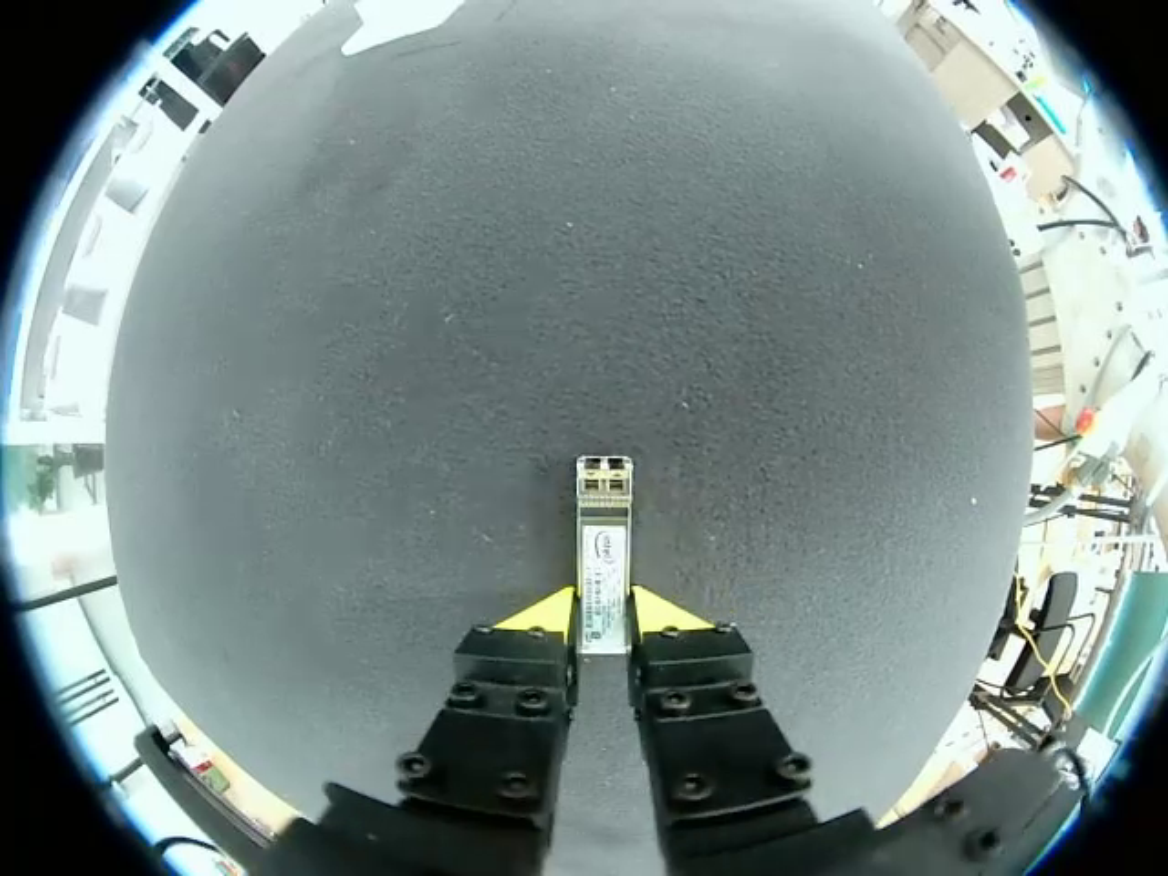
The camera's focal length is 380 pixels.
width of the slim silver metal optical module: 1.4 cm.
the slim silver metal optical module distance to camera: 10.2 cm.
